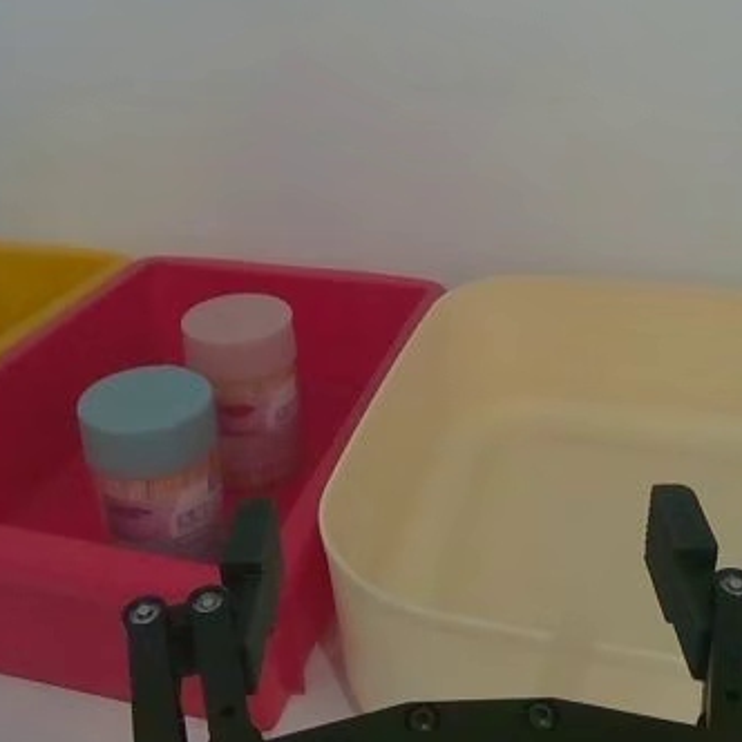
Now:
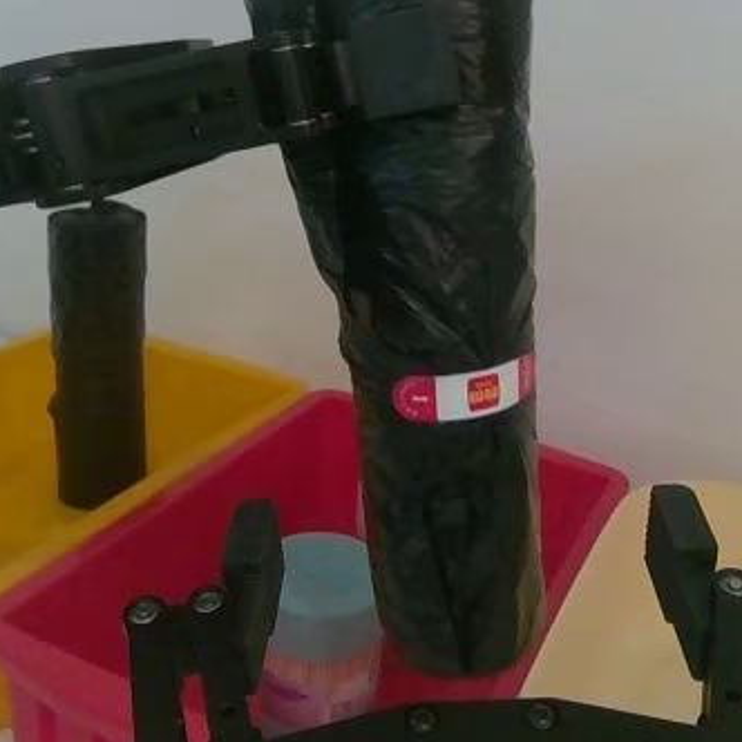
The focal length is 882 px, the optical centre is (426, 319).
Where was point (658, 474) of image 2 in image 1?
[481, 286]
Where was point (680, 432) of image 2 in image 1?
[494, 242]
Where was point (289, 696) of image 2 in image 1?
[132, 514]
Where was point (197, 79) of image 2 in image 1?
moved
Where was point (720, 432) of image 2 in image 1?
[530, 235]
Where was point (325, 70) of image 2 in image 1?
moved
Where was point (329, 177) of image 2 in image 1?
moved
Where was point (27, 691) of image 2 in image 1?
out of view
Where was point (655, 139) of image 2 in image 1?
out of view
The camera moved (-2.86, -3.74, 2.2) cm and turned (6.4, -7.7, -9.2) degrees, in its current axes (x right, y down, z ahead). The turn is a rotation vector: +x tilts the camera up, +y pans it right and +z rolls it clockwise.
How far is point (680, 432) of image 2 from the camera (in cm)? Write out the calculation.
In image 1: (494, 242)
Lens distortion: small
Corrected for the turn = (494, 242) rotated by (-6.4, 7.7, 9.2) degrees = (618, 362)
Shift in y = 362 - 432 = -70 px
Pixels from centre = 362 - 319 = 43 px
Depth = (focal length * move down - pixels from centre * move ahead) / shift = (882 * (-3.74) - 43 * 2.2) / (-70) = (-3298.68 - 94.6) / (-70) = -3393.28 / (-70) = 48.5 cm
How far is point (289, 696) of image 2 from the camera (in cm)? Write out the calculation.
In image 1: (132, 514)
Lens distortion: small
Corrected for the turn = (132, 514) rotated by (-6.4, 7.7, 9.2) degrees = (218, 570)
Shift in y = 570 - 696 = -126 px
Pixels from centre = 570 - 319 = 251 px
Depth = (focal length * move down - pixels from centre * move ahead) / shift = (882 * (-3.74) - 251 * 2.2) / (-126) = (-3298.68 - 552.2) / (-126) = -3850.88 / (-126) = 30.6 cm
